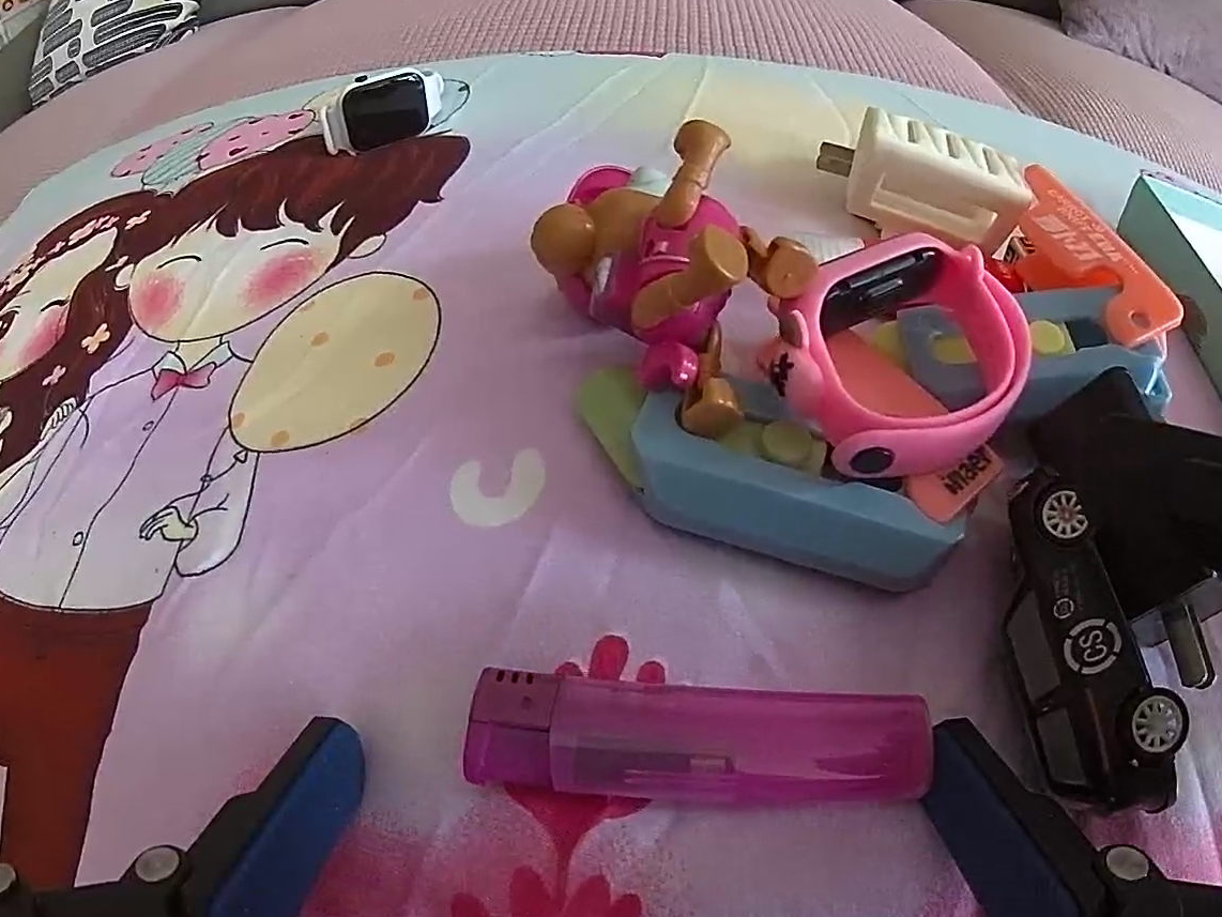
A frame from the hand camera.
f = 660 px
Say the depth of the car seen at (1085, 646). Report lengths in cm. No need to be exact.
9 cm
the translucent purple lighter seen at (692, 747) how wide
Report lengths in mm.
19 mm
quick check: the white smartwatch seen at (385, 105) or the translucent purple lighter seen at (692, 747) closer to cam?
the translucent purple lighter
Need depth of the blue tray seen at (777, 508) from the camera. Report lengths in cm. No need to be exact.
12 cm
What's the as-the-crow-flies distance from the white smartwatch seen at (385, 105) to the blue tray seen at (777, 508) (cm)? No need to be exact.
24 cm
